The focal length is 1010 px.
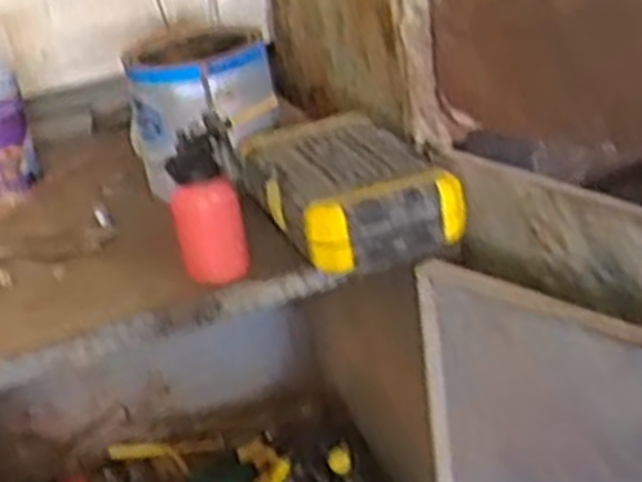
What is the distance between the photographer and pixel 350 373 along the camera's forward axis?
1402 mm

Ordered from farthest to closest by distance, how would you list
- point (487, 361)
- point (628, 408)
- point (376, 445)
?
point (376, 445) > point (487, 361) > point (628, 408)

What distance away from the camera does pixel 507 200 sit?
96.0 cm

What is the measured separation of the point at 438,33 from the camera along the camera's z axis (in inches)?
38.20

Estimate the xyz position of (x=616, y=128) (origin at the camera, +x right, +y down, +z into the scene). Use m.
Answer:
(0.261, -0.099, 0.884)

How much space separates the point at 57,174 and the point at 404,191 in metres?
0.499

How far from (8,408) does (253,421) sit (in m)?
0.355

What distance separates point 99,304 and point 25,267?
0.126 meters

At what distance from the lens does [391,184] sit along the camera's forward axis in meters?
0.901

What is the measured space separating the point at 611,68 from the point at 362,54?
32.4 cm

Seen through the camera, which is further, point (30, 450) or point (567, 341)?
point (30, 450)

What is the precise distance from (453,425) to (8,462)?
2.181 feet

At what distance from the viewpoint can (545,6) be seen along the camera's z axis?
86.6cm

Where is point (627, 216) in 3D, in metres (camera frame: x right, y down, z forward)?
(0.265, -0.022, 0.873)

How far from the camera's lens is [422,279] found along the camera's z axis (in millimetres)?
968

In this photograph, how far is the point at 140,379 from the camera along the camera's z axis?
4.938 ft

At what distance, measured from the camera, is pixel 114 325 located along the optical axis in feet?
2.855

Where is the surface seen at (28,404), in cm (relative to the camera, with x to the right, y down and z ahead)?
(-41.8, 23.1, 146.1)

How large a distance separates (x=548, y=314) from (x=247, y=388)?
750 mm

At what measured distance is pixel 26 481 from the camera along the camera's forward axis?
4.776 feet

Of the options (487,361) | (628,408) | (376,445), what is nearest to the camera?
(628,408)

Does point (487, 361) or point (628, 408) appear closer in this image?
point (628, 408)

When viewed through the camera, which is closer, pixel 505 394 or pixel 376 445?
pixel 505 394
